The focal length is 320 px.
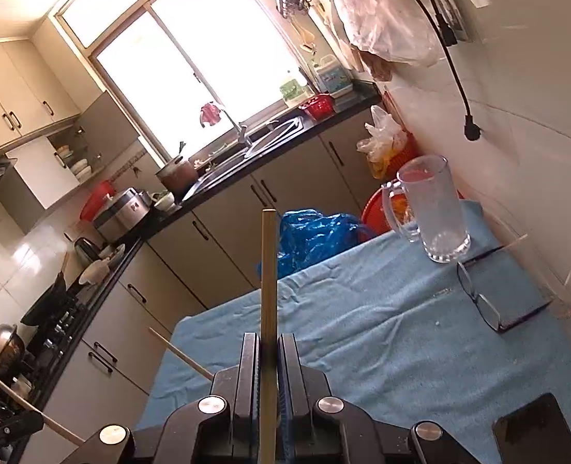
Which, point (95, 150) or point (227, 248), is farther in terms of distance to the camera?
point (95, 150)

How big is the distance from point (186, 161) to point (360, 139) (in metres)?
1.068

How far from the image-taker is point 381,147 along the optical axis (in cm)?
114.1

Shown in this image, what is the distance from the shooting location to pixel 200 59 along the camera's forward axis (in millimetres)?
1749

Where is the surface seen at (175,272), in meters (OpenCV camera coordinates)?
(-0.637, 0.229, 1.760)

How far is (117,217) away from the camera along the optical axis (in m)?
1.556

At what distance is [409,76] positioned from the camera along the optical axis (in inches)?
30.78

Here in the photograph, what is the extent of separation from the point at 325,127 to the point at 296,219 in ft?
1.830

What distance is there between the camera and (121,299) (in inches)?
51.52

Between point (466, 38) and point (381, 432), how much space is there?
1.830ft

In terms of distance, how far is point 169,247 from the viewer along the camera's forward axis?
167.5 centimetres

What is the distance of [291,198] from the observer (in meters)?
1.522

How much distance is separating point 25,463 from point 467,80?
1504mm

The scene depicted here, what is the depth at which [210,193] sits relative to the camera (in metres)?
1.523

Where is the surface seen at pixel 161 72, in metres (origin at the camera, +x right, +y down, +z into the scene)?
(-0.781, -1.063, 1.778)

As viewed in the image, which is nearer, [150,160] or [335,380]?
[335,380]

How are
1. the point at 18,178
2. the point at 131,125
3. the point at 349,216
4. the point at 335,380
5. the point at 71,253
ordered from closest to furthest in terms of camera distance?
1. the point at 335,380
2. the point at 349,216
3. the point at 18,178
4. the point at 71,253
5. the point at 131,125
